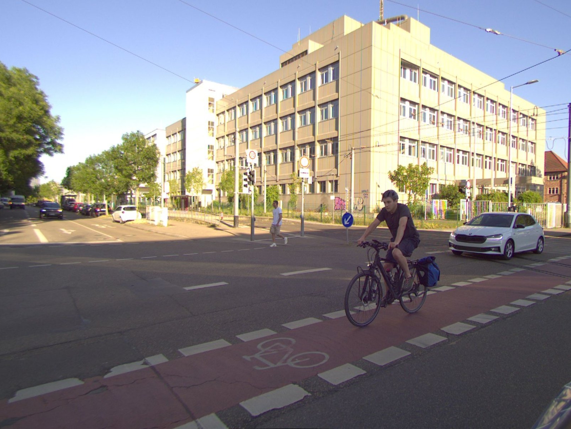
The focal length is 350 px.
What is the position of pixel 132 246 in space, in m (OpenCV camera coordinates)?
(-6.05, 1.23, 14.10)

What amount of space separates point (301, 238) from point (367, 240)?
1150cm

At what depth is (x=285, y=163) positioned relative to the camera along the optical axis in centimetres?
5315

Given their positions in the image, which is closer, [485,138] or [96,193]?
[96,193]

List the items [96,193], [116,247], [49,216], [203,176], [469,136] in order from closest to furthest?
[116,247] → [49,216] → [96,193] → [469,136] → [203,176]

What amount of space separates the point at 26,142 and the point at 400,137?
39.7m

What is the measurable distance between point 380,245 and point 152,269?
6278mm

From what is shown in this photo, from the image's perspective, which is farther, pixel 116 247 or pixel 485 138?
pixel 485 138

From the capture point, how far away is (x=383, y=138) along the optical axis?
1620 inches

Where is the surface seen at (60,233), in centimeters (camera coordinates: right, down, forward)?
(-1214, 100, 1931)

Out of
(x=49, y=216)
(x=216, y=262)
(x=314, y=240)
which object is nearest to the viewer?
(x=216, y=262)

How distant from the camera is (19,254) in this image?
11.4 metres

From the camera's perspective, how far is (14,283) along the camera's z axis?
7.35 meters

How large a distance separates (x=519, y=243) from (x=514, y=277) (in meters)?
3.82

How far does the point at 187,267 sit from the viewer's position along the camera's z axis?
29.8ft

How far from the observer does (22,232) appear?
19.8 metres

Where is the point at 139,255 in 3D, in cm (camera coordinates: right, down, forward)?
(-469, 127, 1145)

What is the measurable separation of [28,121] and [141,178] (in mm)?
9196

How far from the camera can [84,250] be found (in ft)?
42.3

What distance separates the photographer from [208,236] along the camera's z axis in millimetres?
18581

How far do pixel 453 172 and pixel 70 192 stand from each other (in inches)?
2799

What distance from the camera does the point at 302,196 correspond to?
4975cm

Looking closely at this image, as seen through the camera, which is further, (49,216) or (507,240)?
(49,216)
